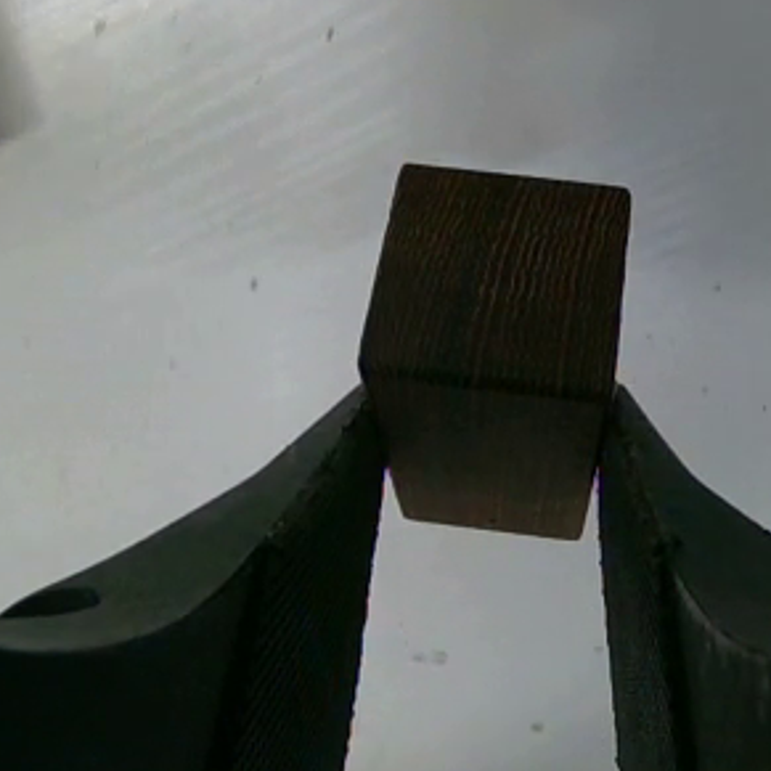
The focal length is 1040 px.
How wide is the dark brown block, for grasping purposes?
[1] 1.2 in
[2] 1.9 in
1
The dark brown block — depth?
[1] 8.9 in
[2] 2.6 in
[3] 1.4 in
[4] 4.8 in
4
